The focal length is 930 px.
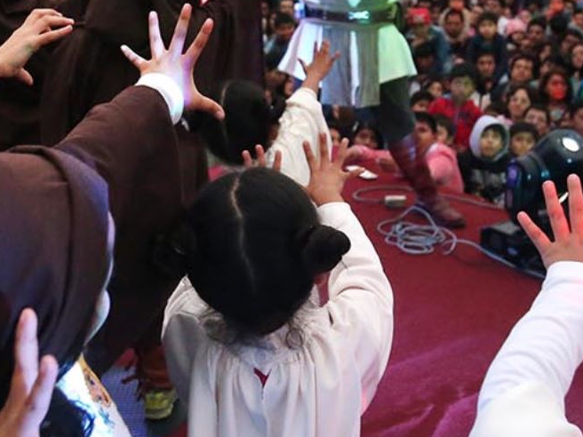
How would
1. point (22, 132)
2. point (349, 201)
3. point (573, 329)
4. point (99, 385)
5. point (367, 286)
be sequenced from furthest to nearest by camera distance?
point (349, 201)
point (22, 132)
point (367, 286)
point (99, 385)
point (573, 329)

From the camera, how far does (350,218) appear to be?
1933 millimetres

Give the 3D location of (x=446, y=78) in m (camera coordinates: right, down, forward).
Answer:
(1.21, -1.10, 7.18)

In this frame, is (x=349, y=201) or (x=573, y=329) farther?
(x=349, y=201)

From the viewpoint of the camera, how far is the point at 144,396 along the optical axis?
3086 millimetres

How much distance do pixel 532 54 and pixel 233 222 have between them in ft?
19.6

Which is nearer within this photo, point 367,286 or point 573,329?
point 573,329

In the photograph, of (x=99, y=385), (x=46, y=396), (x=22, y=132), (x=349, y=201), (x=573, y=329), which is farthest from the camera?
(x=349, y=201)

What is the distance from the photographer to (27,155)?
1.07 meters

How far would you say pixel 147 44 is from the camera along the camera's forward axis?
255cm

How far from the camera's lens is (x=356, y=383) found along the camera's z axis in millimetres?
1717

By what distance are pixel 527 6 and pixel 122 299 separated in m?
9.97

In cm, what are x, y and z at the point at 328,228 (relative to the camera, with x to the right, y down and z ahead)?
(6, 2, 158)

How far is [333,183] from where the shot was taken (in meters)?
1.96

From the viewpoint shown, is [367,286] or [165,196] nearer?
[165,196]

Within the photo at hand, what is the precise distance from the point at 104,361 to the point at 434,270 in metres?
2.80

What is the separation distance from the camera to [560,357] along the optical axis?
3.82ft

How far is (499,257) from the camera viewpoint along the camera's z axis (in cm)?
424

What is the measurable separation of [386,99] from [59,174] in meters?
3.41

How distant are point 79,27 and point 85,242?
5.34 feet

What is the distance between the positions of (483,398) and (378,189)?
4.19 meters

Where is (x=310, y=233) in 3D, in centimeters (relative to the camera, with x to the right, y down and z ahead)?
(3, 2, 156)

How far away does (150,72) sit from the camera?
5.52 ft
